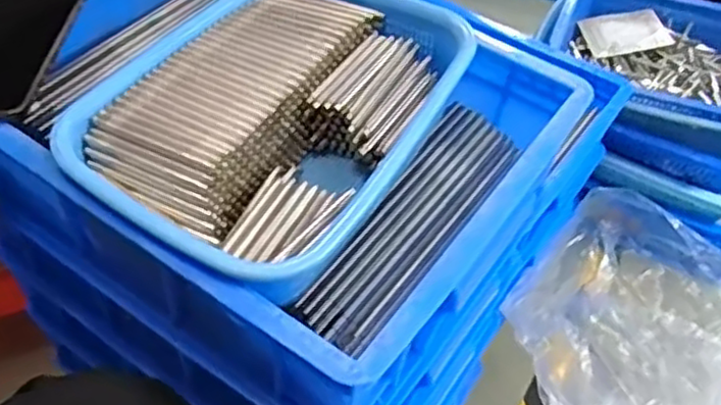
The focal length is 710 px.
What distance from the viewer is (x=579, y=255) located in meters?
0.966

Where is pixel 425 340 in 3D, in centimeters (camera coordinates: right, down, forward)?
(4.4, 9.2, 47.3)

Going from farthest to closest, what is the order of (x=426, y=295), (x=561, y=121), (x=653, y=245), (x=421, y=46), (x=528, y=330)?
(x=653, y=245) → (x=528, y=330) → (x=421, y=46) → (x=561, y=121) → (x=426, y=295)

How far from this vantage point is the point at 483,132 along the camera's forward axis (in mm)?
563

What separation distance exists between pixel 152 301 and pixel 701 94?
0.788m

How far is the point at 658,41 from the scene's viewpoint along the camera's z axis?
1.002m

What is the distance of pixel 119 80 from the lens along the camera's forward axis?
1.574 feet

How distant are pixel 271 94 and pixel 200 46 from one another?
74 millimetres

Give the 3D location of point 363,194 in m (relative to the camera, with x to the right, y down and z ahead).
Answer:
(0.002, -0.005, 0.420)

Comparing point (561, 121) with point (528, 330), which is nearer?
point (561, 121)

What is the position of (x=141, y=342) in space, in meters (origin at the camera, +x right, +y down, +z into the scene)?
(-0.187, 0.119, 0.595)

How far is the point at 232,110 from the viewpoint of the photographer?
0.488 metres

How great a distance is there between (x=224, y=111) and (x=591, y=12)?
0.746 meters

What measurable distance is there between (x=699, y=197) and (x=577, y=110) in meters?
0.556

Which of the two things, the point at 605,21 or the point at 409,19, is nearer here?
the point at 409,19

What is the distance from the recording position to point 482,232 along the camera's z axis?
0.441 metres

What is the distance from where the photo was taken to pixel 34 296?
0.689 m

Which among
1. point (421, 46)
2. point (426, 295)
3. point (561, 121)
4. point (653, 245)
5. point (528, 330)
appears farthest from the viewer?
point (653, 245)

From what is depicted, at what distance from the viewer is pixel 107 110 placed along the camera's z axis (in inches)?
18.29

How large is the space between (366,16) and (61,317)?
1.398 feet

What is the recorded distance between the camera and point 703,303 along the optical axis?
97.2 cm

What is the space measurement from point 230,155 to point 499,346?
1.934 feet
